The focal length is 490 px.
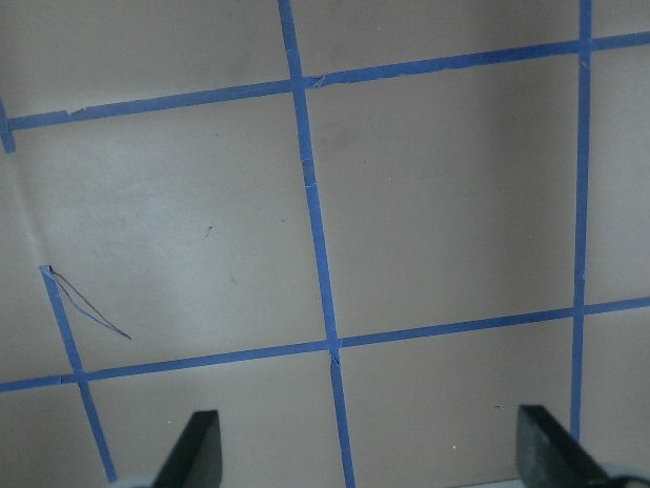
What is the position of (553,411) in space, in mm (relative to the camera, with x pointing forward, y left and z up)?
(501, -236, -173)

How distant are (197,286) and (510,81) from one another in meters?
0.33

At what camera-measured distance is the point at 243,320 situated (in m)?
0.46

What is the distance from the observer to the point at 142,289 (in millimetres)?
449

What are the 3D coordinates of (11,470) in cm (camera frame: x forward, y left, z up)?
(50.4, 32.4, -23.4)

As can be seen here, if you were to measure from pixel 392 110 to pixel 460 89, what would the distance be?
58 millimetres

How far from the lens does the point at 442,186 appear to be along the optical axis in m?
0.43

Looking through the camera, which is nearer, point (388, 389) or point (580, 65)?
point (580, 65)

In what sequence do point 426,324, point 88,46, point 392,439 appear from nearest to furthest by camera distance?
point 88,46 < point 426,324 < point 392,439

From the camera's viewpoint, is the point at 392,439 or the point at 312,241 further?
the point at 392,439

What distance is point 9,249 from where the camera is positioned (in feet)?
1.43

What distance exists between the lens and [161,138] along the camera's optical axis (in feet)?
1.35

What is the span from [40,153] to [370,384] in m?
0.36

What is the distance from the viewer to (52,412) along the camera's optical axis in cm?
48.4

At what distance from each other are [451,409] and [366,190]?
244mm

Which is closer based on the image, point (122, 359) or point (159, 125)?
point (159, 125)

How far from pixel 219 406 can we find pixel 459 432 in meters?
0.25

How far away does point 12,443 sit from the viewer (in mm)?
494

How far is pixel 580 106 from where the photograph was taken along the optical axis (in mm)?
412

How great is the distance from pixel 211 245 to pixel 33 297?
0.17 meters

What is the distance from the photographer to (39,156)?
412 millimetres

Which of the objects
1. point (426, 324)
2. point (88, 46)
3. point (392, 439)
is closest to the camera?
point (88, 46)

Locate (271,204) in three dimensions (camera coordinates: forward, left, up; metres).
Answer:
(0.429, 0.047, 0.035)
